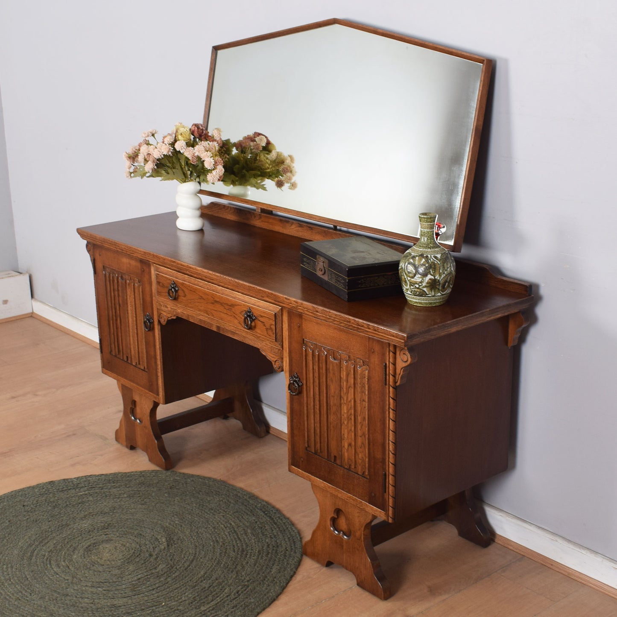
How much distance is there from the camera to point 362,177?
256cm

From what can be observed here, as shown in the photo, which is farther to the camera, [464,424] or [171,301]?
[171,301]

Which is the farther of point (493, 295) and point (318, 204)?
point (318, 204)

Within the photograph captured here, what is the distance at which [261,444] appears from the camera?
3229mm

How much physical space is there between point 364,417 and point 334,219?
2.77 ft

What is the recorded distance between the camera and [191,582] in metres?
2.35

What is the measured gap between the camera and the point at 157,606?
2.24 meters

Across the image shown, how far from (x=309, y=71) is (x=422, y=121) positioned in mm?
552

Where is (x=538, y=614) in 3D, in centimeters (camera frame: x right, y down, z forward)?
(66, 87, 219)

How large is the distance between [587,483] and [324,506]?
2.58ft

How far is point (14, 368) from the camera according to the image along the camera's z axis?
4031mm

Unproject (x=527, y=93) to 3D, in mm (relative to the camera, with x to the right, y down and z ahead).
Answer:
(619, -605, 2160)

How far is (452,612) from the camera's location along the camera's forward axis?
221 cm

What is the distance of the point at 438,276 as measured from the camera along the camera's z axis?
6.58ft

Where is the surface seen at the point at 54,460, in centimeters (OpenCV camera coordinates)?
(-103, 62, 310)

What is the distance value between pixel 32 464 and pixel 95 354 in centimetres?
124

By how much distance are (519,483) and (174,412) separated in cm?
169

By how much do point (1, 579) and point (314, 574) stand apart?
97 cm

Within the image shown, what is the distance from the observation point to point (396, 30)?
2447 mm

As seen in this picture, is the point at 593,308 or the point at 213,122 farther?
the point at 213,122

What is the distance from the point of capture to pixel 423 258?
200 cm

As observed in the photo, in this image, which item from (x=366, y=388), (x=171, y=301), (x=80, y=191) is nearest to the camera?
(x=366, y=388)

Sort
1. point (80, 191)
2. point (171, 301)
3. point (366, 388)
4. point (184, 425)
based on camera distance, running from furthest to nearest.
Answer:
point (80, 191), point (184, 425), point (171, 301), point (366, 388)
